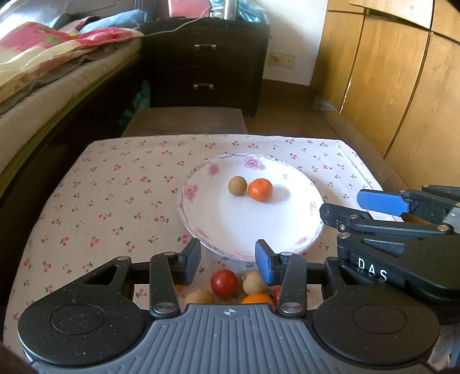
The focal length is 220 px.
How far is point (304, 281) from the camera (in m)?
0.075
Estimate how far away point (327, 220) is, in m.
0.162
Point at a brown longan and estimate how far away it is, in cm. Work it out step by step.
Position in the image: (237, 185)
Edge pixels: (233, 195), (241, 176)
Apparent span = √((241 − 233)² + (195 − 176)²) = 21 px
Real span ≈ 2.7 cm
Depth = focal length × real span / apparent span = 220 × 2.7 / 21 = 28.3 cm
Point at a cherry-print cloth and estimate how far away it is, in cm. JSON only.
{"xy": [100, 201], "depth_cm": 27.2}
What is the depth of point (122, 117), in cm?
64.3
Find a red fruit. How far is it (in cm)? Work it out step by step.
Position in the image: (223, 283)
Edge pixels: (210, 287), (238, 280)
Apparent span = √((238 − 210)² + (287 − 280)²) = 29 px
Real span ≈ 2.7 cm
Depth = focal length × real span / apparent span = 220 × 2.7 / 29 = 20.5 cm
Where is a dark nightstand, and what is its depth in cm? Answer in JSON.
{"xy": [204, 66], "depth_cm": 84.5}
